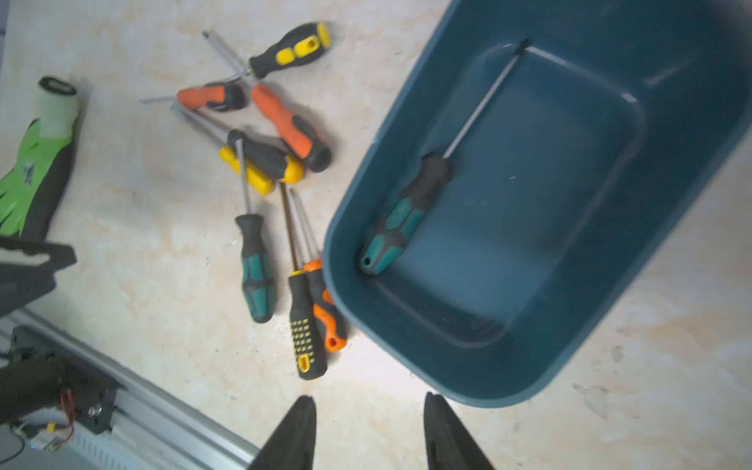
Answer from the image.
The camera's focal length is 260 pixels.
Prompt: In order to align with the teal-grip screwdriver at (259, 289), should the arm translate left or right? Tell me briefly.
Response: From what I can see, left.

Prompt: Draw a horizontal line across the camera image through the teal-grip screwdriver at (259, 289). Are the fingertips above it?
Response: No.

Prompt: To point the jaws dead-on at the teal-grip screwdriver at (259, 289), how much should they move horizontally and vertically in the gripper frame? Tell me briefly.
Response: Move 4.2 in left and 2.2 in down.

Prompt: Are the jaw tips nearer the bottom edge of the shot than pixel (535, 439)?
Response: No.

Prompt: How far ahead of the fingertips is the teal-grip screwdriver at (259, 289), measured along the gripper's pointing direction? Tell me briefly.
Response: 5.7 in from the fingertips.

